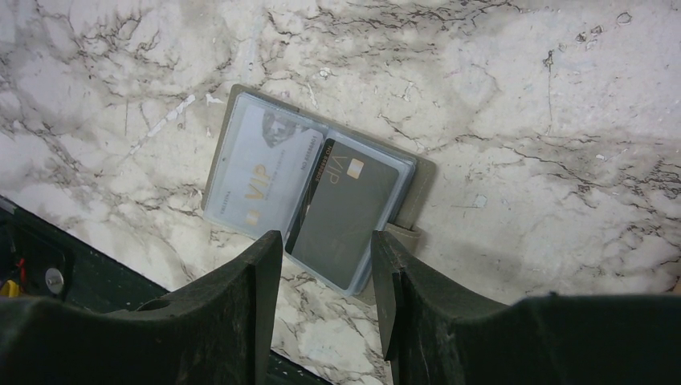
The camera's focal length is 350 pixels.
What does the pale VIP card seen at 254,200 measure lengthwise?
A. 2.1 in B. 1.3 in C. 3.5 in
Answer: C. 3.5 in
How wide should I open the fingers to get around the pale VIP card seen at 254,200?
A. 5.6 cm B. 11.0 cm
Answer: A. 5.6 cm
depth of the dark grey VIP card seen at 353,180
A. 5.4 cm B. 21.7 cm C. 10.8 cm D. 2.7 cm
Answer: B. 21.7 cm
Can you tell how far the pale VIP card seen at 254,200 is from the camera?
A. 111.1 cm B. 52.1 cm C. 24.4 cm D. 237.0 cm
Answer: C. 24.4 cm
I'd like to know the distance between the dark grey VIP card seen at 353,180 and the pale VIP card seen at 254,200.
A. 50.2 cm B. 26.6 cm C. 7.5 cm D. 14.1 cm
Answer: C. 7.5 cm
